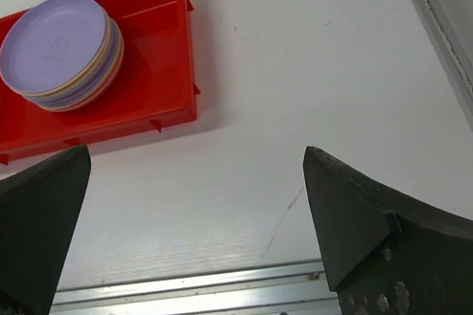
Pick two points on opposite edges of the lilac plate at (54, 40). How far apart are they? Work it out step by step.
Actual span ≈ 19.8 cm
Opposite edges: (8, 86), (93, 1)
Span in pixels = √((93 - 8)² + (86 - 1)²) = 120 px
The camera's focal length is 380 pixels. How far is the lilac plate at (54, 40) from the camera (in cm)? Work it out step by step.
Distance = focal length · actual span / span in pixels = 380 · 19.8 / 120 = 62.7 cm
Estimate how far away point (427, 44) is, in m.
0.52
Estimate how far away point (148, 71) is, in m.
0.64
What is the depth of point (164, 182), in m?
0.55
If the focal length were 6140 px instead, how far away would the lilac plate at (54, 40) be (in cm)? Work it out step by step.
Distance = focal length · actual span / span in pixels = 6140 · 19.8 / 120 = 1013.1 cm
